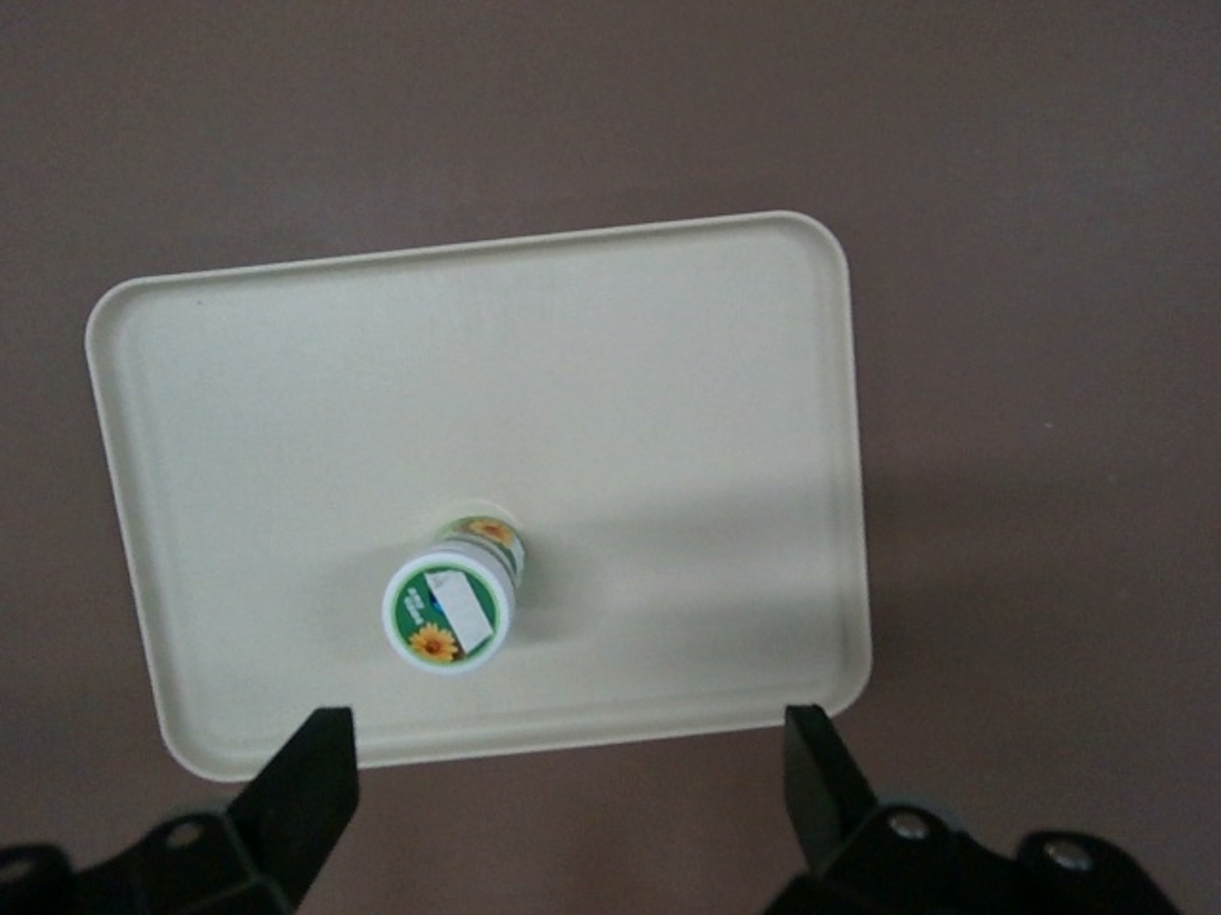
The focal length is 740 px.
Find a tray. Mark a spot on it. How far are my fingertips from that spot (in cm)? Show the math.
Where the fingertips would meet: pixel (573, 711), depth ≈ 15.5 cm
Tray: pixel (632, 403), depth ≈ 38.1 cm
Forward = object depth − fingertip depth = 38.1 − 15.5 = 22.6 cm
Right of the fingertips ≈ 1.6 cm
Down from the fingertips ≈ -8.2 cm
Straight-line distance = √(forward² + right² + down²) = √(22.6² + 1.6² + (-8.2)²) = 24.1 cm
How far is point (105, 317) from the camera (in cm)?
36.7
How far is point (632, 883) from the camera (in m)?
0.418
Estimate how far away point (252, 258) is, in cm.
36.9
